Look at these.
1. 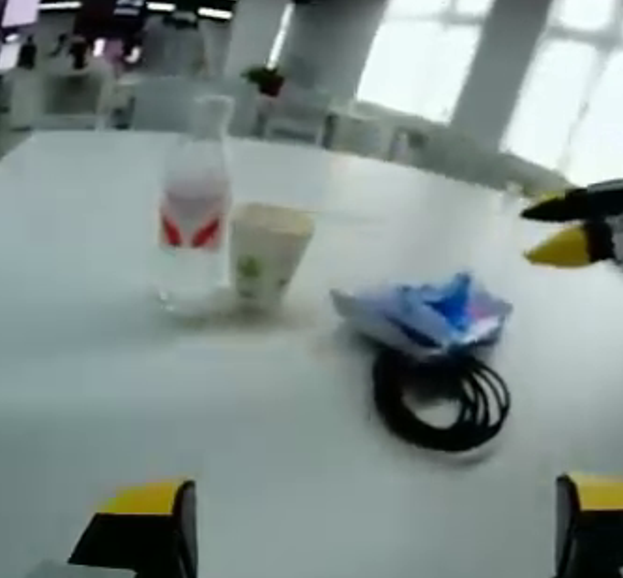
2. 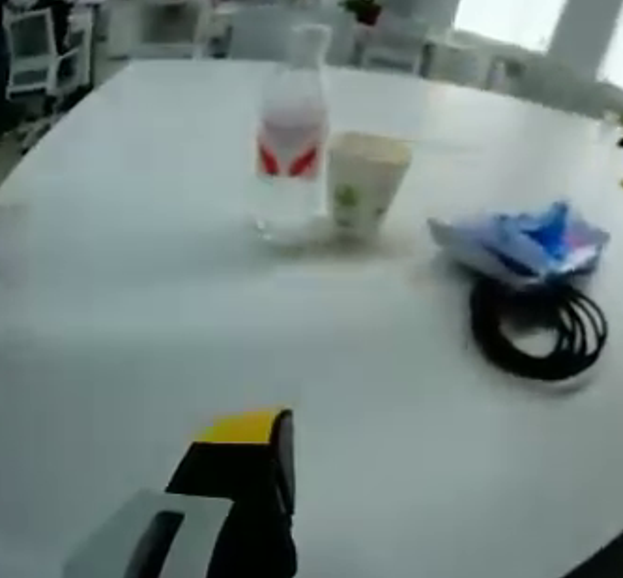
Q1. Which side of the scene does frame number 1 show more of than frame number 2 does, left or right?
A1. right

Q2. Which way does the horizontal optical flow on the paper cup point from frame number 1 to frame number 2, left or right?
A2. right

